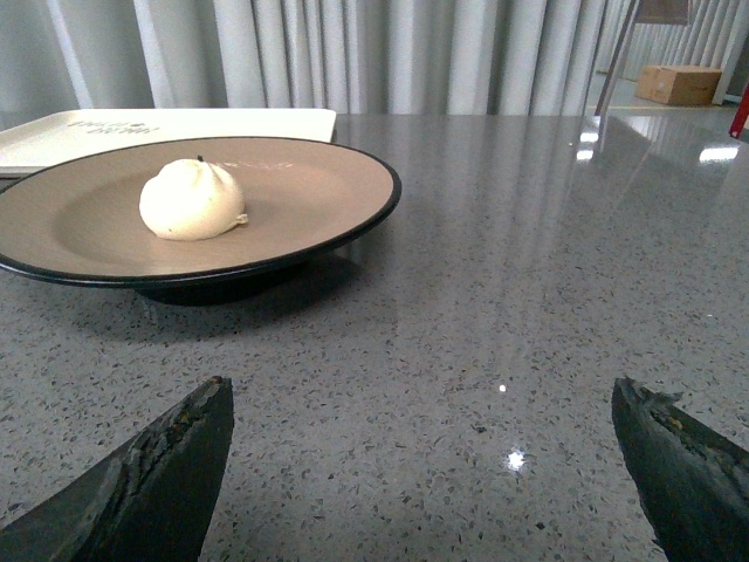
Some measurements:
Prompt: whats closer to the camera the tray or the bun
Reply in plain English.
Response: The bun is in front.

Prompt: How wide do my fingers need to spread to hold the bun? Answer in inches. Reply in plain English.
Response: That'd be about 2 inches.

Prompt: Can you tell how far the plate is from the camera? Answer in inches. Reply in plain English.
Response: That's 12 inches.

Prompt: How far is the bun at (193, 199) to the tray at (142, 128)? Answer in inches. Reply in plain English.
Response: About 17 inches, straight-line.

